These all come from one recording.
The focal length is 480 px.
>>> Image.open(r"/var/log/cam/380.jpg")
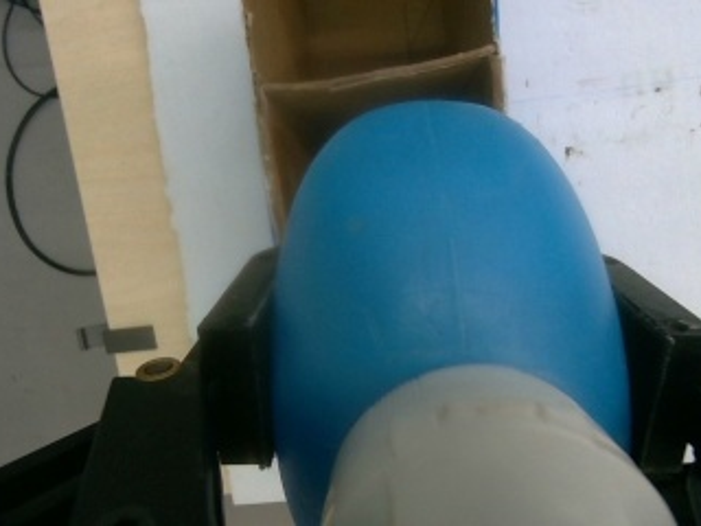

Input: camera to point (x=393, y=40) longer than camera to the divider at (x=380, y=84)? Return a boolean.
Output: True
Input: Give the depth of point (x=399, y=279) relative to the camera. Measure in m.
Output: 0.071 meters
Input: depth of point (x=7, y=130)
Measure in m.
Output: 1.179 meters
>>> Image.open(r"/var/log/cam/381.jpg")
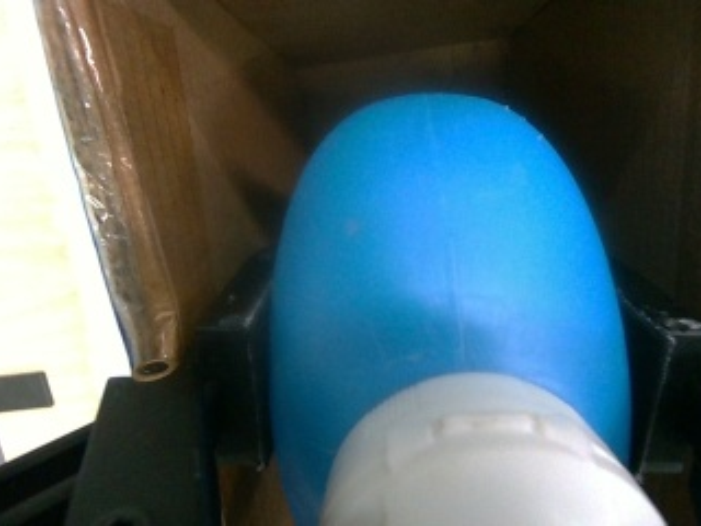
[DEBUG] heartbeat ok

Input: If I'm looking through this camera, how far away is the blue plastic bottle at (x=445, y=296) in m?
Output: 0.066 meters
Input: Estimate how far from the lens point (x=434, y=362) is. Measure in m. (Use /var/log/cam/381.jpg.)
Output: 0.066 meters
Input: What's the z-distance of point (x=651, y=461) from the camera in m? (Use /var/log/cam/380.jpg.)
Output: 0.074 meters
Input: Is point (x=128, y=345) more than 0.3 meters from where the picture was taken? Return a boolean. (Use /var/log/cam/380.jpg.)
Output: True
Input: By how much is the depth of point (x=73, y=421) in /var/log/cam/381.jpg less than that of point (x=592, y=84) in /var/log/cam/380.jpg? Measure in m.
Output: 0.046 meters
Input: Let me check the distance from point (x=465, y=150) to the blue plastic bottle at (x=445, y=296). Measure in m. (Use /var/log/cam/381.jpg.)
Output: 0.024 meters
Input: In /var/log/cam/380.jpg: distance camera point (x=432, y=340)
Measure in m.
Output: 0.067 meters
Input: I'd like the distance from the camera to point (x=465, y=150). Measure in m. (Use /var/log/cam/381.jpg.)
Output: 0.074 meters
